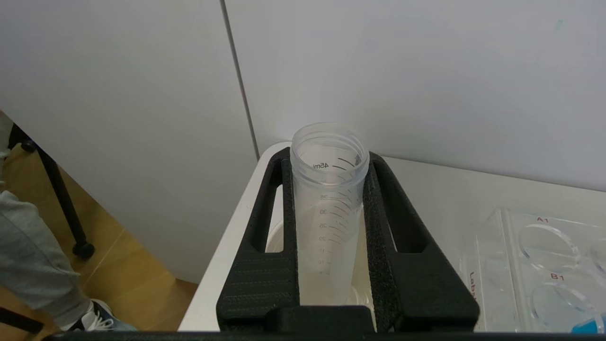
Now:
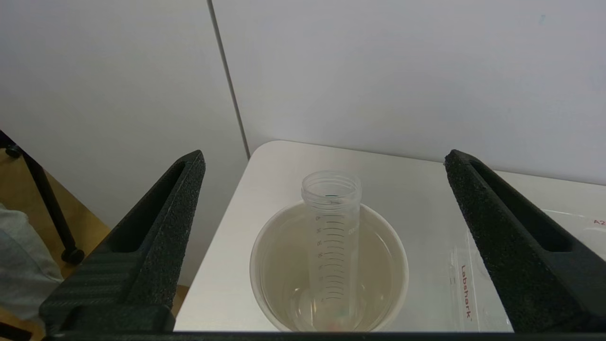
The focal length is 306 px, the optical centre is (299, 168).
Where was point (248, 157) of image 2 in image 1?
[257, 158]
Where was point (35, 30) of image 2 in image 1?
[52, 29]
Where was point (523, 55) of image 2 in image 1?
[539, 60]
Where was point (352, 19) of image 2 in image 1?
[364, 22]
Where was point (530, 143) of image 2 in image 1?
[543, 149]
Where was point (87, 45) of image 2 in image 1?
[102, 45]
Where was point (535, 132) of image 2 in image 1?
[548, 139]
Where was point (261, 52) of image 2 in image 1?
[272, 53]
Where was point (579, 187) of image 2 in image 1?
[594, 195]
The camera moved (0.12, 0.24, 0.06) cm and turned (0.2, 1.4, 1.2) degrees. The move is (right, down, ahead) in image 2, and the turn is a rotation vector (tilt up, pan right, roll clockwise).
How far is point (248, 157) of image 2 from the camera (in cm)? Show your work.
In image 1: (257, 158)
Lens distortion: small
Without the rotation = (257, 158) rotated by (-0.2, -1.4, -1.2) degrees = (249, 160)
Shift in y = 160 − 157 = 3 px, too small to triangulate
Depth ≈ 39.3 cm
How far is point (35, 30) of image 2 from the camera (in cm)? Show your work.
In image 1: (52, 29)
Lens distortion: small
Without the rotation = (52, 29) rotated by (-0.2, -1.4, -1.2) degrees = (37, 33)
Shift in y = 33 − 30 = 3 px, too small to triangulate
Depth ≈ 31.2 cm
